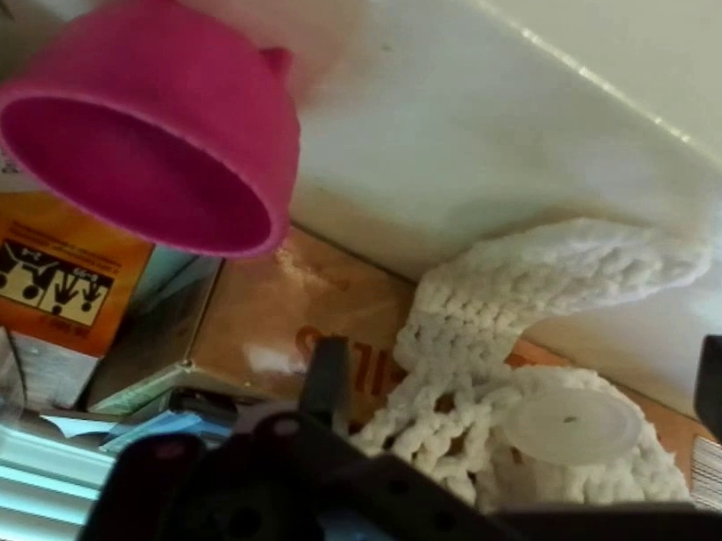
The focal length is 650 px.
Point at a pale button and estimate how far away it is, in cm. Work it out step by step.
Location: (570, 427)
Endpoints: (500, 421), (639, 432)
Apparent size = √((639 - 500)² + (432 - 421)²) = 139 px
Physical size ≈ 3.6 cm
Depth = focal length × physical size / apparent size = 650 × 3.6 / 139 = 16.8 cm
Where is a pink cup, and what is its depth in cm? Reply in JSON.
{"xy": [187, 71], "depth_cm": 11.6}
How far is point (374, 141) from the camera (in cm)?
15.9
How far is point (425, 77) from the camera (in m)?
0.134
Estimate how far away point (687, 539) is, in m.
0.090
